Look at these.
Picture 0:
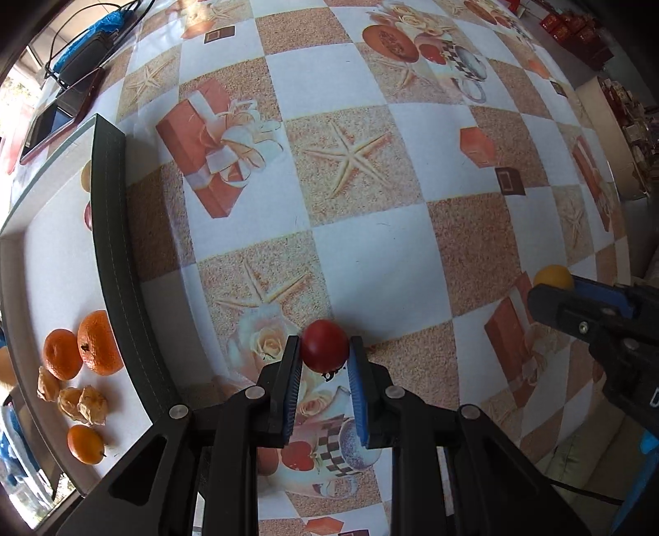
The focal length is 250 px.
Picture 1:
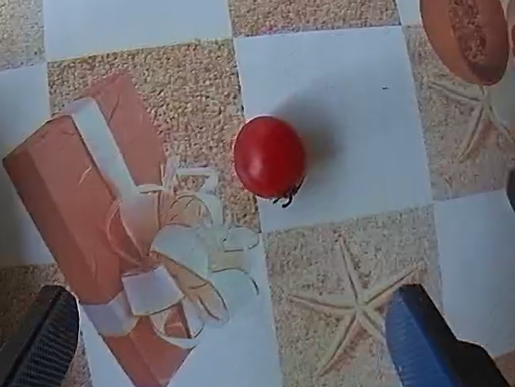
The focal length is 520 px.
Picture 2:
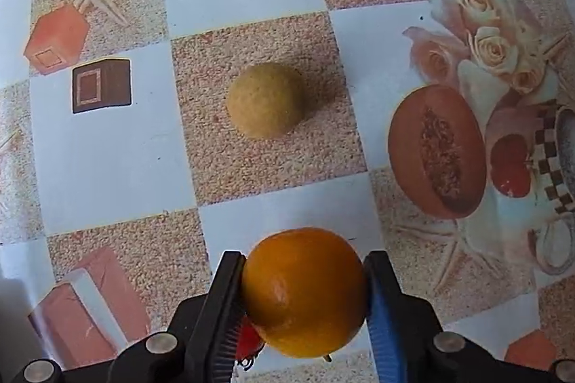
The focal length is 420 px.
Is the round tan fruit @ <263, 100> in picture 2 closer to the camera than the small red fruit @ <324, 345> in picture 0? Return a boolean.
false
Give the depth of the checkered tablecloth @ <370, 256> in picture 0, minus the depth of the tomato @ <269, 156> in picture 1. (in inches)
-1.1in
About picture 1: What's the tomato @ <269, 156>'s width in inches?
around 0.9in
